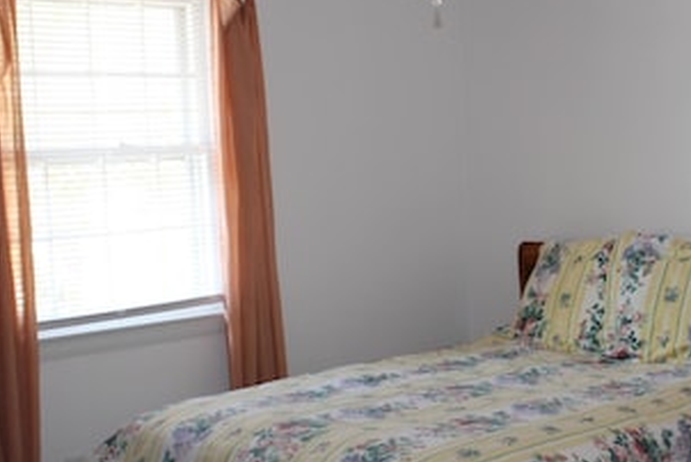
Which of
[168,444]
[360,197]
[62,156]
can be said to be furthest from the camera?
[360,197]

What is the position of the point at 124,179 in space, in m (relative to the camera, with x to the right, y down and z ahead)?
(-0.72, -0.17, 4.10)

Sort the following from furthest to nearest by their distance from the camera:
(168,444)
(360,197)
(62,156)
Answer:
(360,197)
(62,156)
(168,444)

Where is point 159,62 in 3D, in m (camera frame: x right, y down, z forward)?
(-0.62, -0.56, 4.18)

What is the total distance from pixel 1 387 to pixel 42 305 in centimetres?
37

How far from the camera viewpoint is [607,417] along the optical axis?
10.1ft

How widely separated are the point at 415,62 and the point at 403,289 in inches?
36.2

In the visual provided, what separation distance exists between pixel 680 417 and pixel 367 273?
71.5 inches

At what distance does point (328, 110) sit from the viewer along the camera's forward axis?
4.61m

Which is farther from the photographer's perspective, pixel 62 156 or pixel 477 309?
pixel 477 309

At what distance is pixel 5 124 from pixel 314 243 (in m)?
1.29

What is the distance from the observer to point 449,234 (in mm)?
5022

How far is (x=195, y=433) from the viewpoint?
3.15 metres

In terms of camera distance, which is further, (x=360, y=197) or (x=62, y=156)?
(x=360, y=197)

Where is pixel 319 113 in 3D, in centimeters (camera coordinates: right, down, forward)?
(-9, -44, 458)

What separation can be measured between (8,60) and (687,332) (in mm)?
2200

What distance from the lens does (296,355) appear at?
4506mm

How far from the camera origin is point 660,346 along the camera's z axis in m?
3.71

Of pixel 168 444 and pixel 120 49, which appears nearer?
pixel 168 444

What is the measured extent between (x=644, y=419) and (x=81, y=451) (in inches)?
72.6

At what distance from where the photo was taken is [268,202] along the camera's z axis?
4249 mm

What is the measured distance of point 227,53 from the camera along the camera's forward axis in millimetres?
4210

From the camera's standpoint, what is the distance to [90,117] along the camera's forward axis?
402 cm
